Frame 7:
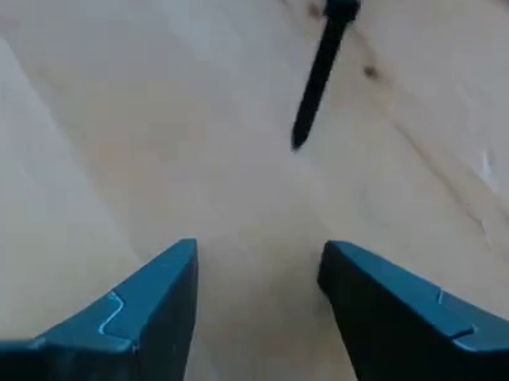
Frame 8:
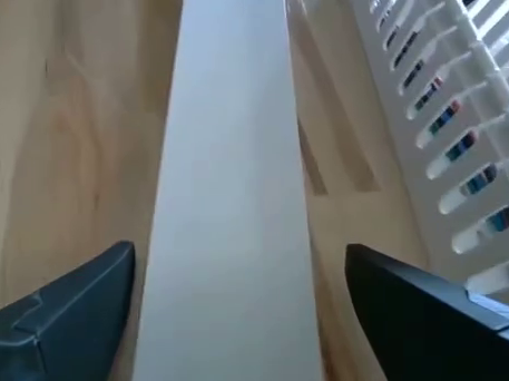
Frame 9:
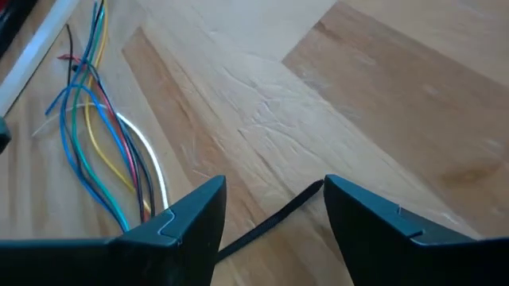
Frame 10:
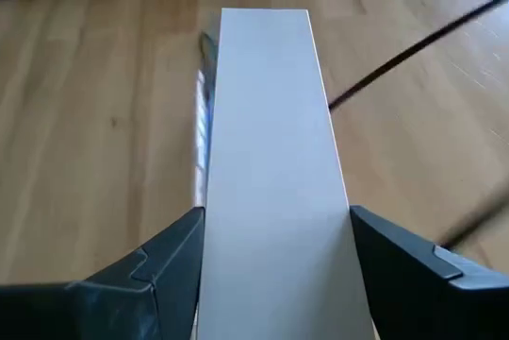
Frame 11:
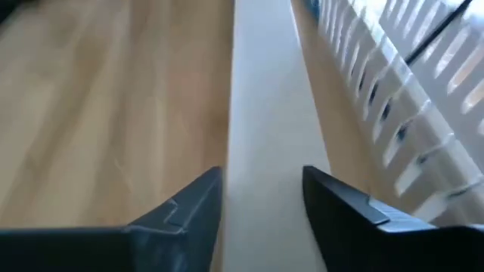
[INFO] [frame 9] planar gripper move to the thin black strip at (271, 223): 3 millimetres to the left and 22 millimetres down
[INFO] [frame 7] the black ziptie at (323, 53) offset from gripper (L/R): 18 millimetres to the right
